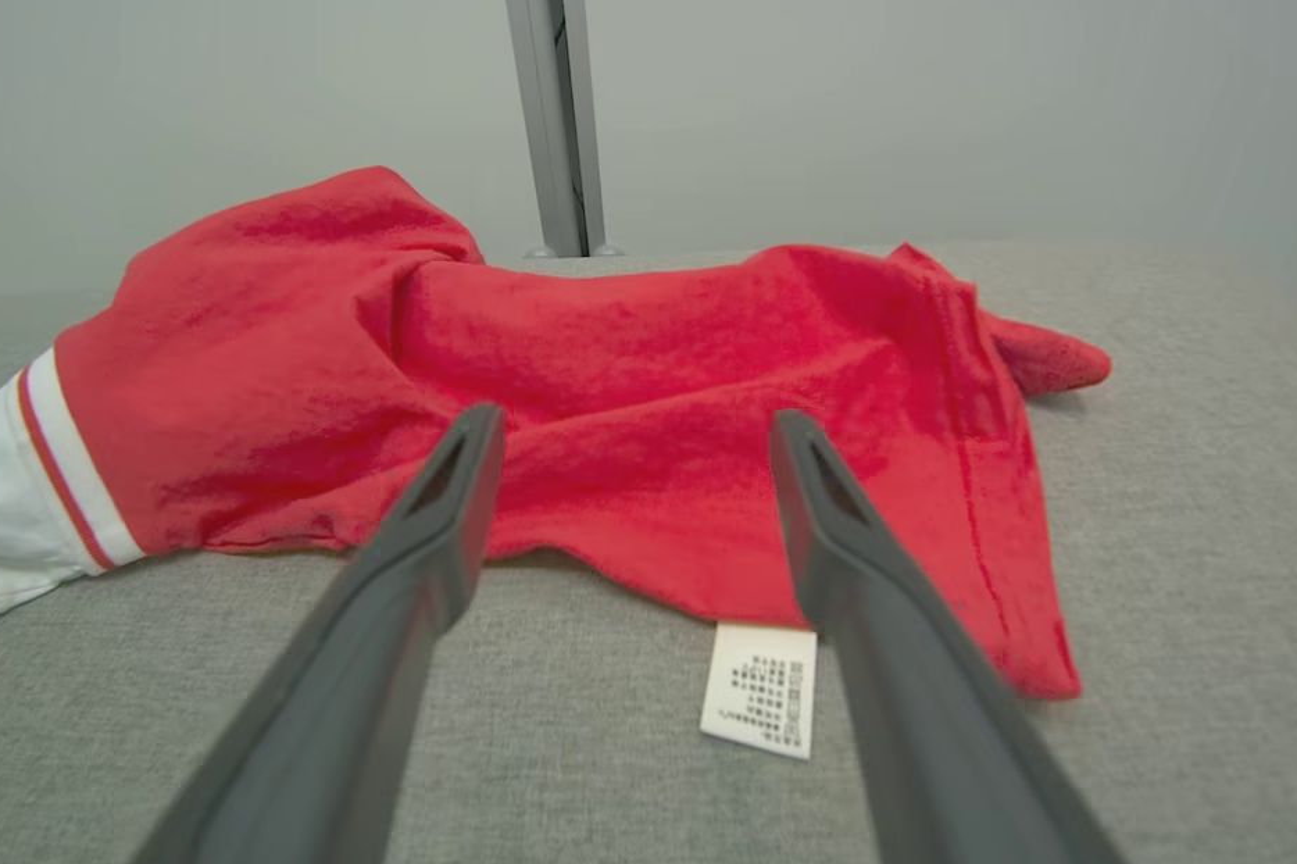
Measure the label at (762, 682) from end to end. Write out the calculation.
Physical size ≈ 2.8 cm
Edges: (754, 746), (770, 628)
Size in pixels = √((770 - 754)² + (746 - 628)²) = 119 px
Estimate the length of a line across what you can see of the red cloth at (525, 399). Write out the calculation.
Physical size ≈ 31.2 cm
Edges: (72, 327), (1039, 482)
Size in pixels = √((1039 - 72)² + (482 - 327)²) = 979 px
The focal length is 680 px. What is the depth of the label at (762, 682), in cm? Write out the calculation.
Depth = focal length · physical size / size in pixels = 680 · 2.8 / 119 = 16.0 cm
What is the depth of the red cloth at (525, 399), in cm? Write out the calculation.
Depth = focal length · physical size / size in pixels = 680 · 31.2 / 979 = 21.7 cm
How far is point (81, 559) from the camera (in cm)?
19.5
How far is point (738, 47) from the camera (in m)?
0.577
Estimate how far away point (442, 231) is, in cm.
30.7
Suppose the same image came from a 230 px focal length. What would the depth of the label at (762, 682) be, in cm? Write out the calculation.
Depth = focal length · physical size / size in pixels = 230 · 2.8 / 119 = 5.4 cm
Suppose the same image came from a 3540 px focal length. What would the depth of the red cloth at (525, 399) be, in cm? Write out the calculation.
Depth = focal length · physical size / size in pixels = 3540 · 31.2 / 979 = 112.8 cm
